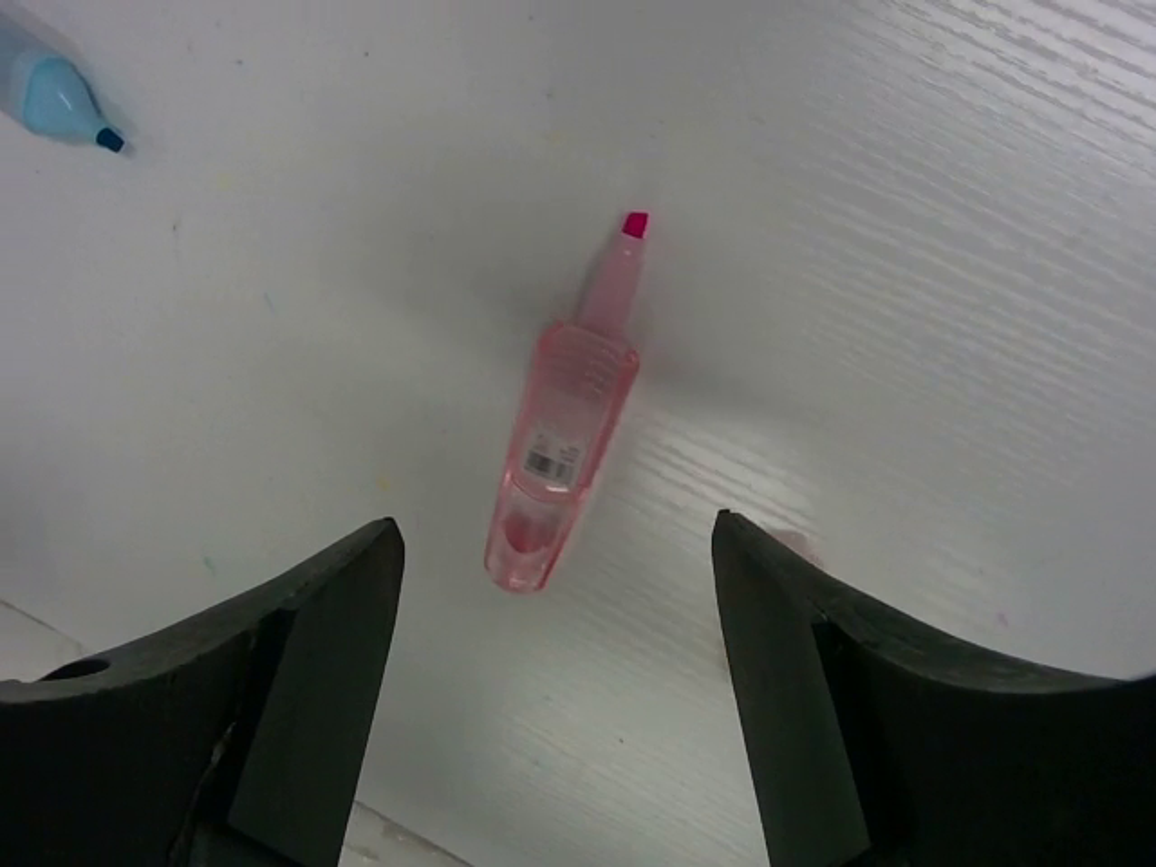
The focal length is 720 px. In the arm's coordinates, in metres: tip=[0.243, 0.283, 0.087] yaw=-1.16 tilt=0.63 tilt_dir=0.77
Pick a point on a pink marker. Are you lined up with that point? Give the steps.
Pink marker: at (584, 369)
Going straight down, the gripper lands at: (614, 451)
Error right in the image ≈ -0.006 m
Error up in the image ≈ 0.026 m
Image right, in the arm's axes = (cos(yaw), sin(yaw)) = (cos(-1.16), sin(-1.16)) = (0.399, -0.917)
Image up, in the arm's axes = (-sin(yaw), cos(yaw)) = (0.917, 0.399)
Move = error right × image right + error up × image up = -0.006 × (0.399, -0.917) + 0.026 × (0.917, 0.399) = (0.021, 0.016) m
Goal = tip + move = (0.243, 0.283) + (0.021, 0.016) = (0.264, 0.299) m
Length of the move = √(0.021² + 0.016²) = 0.026 m
Lined up (within 0.02 m)? 0.026 ≥ 0.02, so no
